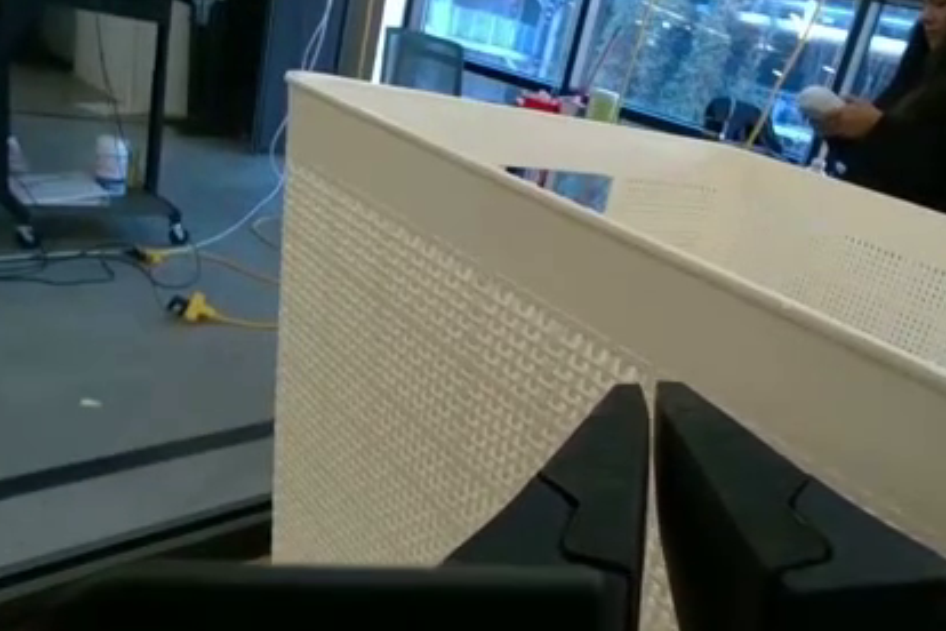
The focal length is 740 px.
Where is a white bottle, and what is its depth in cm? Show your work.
Location: (113, 152)
Endpoints: (110, 193), (114, 135)
Span in pixels = sqrt((114 - 110)^2 + (193 - 135)^2) = 58 px
True span: about 22.6 cm
Distance = focal length * true span / span in pixels = 740 * 22.6 / 58 = 288.3 cm
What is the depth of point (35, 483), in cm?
151.9
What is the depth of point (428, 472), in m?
0.190
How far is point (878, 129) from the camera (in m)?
1.921
